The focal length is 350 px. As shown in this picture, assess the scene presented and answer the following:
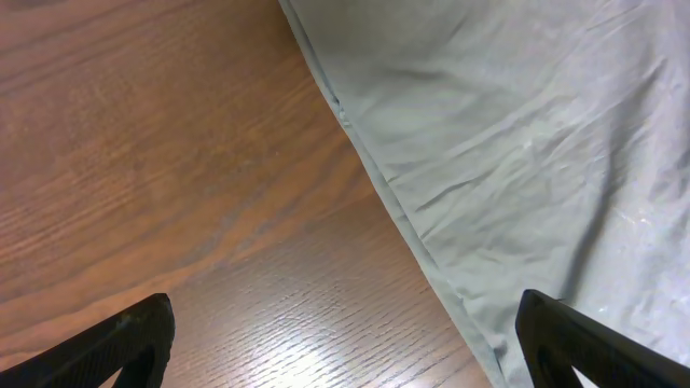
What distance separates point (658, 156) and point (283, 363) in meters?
0.34

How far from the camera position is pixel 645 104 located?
27.0cm

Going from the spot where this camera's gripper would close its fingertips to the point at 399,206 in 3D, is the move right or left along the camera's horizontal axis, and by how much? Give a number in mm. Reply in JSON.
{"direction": "right", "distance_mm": 45}

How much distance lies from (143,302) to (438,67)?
0.24 meters

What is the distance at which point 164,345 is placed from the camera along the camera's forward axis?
9.5 cm

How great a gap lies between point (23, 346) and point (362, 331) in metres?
0.26

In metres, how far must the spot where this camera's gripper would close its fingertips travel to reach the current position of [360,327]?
0.19

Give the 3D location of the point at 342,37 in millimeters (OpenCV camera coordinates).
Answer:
(0, -115, 258)

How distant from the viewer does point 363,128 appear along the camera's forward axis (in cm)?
26.1

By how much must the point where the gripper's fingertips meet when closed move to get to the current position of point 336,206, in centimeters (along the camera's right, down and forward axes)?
(-0.4, -2.4, 17.8)

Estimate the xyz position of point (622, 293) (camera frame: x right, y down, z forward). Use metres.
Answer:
(0.222, 0.080, 0.274)

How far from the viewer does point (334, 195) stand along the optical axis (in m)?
0.27

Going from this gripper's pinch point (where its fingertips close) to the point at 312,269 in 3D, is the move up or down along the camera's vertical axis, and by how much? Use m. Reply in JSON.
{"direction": "down", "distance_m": 0.026}

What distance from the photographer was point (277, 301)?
27.3 centimetres

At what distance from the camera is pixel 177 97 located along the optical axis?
0.27 m

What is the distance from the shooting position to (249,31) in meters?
0.27

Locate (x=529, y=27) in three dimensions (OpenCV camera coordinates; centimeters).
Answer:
(14.3, -12.6, 26.4)

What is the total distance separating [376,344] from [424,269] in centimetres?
7.0

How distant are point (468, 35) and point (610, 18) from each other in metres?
0.12

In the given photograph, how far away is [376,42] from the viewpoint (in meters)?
0.26

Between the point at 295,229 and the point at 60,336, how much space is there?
20.2cm

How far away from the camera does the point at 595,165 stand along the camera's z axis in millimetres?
271
